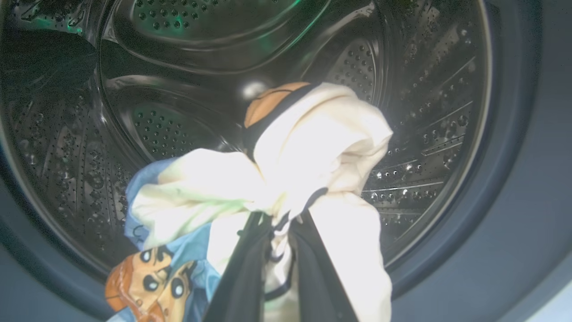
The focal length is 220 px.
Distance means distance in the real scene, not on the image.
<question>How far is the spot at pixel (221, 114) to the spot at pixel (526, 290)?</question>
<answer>Best guess: 397 mm.</answer>
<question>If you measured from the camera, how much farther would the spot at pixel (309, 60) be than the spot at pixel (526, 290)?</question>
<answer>Estimated 231 mm.</answer>
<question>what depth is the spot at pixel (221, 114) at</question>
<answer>Somewhere near 376 mm.</answer>
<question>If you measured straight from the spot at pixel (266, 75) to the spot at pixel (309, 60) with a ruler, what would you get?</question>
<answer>About 74 mm.</answer>
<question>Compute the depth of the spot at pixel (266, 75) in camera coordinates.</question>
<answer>Somewhere near 354 mm.</answer>
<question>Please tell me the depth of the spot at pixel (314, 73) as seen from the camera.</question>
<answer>It's 362 mm away.</answer>
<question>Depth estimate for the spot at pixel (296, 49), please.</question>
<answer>I'd estimate 344 mm.</answer>
